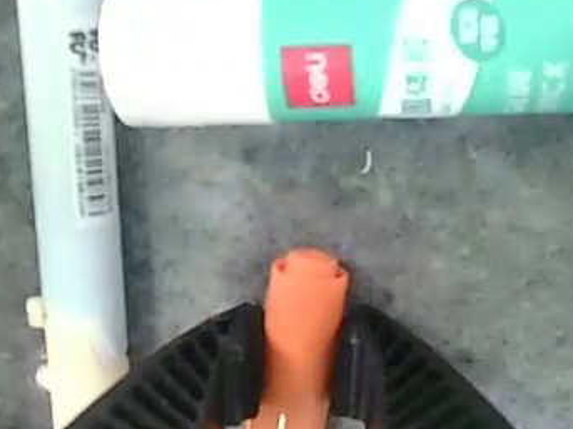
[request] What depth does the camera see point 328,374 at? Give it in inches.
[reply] 4.5 inches
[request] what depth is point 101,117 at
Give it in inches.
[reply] 4.5 inches
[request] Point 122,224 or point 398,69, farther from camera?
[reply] point 122,224
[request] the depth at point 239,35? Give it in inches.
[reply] 3.8 inches
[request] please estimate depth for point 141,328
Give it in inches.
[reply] 5.0 inches
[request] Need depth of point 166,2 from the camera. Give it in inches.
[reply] 3.9 inches
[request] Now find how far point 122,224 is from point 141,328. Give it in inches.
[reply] 0.7 inches
